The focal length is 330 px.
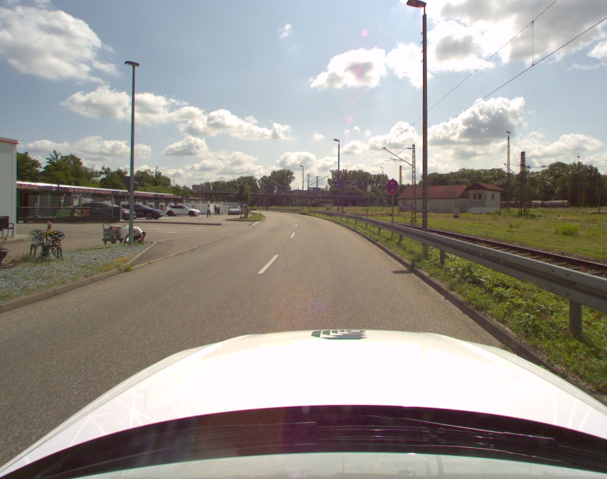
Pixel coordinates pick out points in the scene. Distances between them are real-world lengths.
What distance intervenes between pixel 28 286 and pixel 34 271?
5.40ft

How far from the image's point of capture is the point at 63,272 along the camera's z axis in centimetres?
856

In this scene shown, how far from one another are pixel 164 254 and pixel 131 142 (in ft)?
16.0

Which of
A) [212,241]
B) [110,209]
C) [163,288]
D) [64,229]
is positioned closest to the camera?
[163,288]

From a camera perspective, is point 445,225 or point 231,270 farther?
point 445,225

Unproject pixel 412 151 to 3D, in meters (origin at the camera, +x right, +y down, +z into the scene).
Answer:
(10.74, -8.49, 30.63)

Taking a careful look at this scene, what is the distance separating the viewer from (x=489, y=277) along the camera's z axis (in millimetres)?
5187

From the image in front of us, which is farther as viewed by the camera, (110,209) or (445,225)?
(110,209)

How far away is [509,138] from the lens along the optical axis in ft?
145

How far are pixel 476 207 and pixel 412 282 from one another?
2500 inches

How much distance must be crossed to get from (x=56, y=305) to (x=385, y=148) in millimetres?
29104

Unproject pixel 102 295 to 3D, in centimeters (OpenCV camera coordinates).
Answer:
(-373, 99, 677)

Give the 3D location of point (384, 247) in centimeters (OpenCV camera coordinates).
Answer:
(279, 26, 1109)

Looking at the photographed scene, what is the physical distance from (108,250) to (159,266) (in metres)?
3.82

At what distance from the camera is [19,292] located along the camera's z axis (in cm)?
683

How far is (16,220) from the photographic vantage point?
658 inches

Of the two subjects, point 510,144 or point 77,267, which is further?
point 510,144

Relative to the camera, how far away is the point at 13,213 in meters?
16.5

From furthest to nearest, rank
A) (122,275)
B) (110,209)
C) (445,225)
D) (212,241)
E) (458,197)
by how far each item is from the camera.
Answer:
(458,197) > (110,209) > (445,225) > (212,241) > (122,275)

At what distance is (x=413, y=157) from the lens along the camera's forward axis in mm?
30773

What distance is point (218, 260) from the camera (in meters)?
10.3

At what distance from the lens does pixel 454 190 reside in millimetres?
71321

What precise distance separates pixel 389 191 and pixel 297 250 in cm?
441
